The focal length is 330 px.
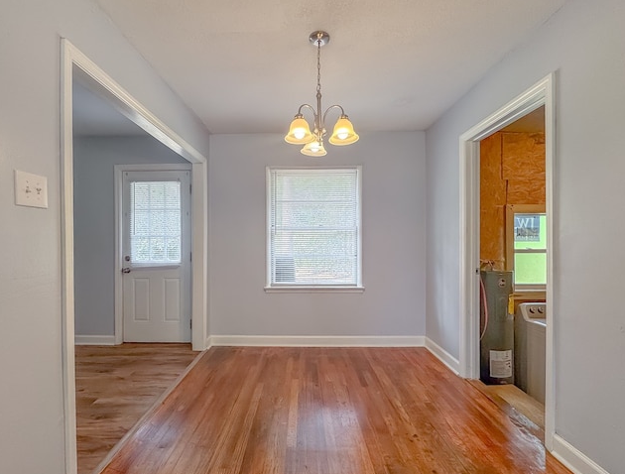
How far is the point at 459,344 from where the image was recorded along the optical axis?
308 centimetres

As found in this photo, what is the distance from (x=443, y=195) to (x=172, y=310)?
11.4 ft

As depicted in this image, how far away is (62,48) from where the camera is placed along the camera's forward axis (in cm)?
153

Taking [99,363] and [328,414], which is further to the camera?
[99,363]

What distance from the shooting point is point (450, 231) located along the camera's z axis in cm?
327

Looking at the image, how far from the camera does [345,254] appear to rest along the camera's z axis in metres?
4.02

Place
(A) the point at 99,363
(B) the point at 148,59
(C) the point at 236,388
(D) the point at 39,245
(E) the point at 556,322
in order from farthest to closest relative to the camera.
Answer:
1. (A) the point at 99,363
2. (C) the point at 236,388
3. (B) the point at 148,59
4. (E) the point at 556,322
5. (D) the point at 39,245

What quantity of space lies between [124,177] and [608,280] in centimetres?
460

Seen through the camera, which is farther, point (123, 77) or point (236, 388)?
point (236, 388)

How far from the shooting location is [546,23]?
1.98 m

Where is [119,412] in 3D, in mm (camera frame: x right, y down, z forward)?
(-1412, 1283, 2403)

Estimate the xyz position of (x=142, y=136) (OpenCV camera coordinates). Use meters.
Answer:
(-2.09, -1.24, 4.05)

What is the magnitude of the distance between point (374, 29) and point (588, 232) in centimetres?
166

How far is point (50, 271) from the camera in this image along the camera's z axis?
1.47 meters

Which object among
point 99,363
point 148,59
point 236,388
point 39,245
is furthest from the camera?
point 99,363

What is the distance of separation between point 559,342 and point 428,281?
6.49ft

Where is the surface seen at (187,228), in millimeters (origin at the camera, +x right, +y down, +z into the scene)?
(-1554, -102, 4073)

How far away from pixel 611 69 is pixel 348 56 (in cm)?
146

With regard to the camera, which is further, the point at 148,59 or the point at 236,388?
the point at 236,388

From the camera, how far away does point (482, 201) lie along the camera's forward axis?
356cm

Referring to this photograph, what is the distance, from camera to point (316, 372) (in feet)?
10.4

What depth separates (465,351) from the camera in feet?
9.89

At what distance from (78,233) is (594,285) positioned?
494 cm
